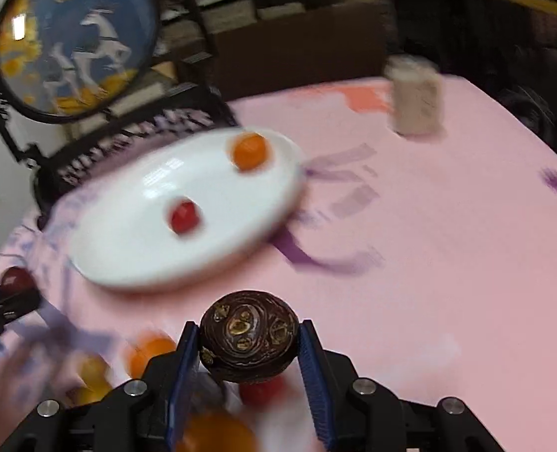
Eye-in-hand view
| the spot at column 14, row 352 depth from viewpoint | 21 centimetres. |
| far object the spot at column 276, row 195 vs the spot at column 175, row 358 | The spot at column 276, row 195. |
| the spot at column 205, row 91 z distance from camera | 44 centimetres. |
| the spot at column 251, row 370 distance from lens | 11 centimetres. |
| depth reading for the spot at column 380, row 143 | 34 centimetres. |
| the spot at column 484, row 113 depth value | 35 centimetres. |
